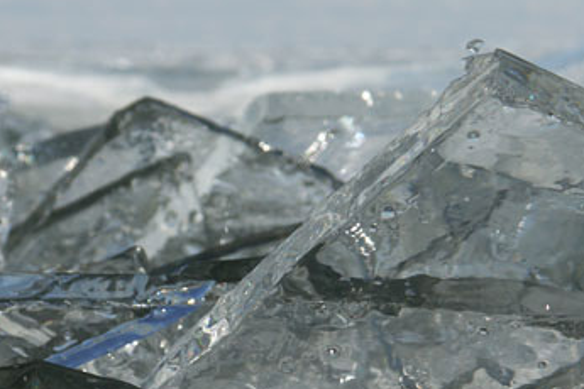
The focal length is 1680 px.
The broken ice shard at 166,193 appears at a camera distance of 1.72 m.
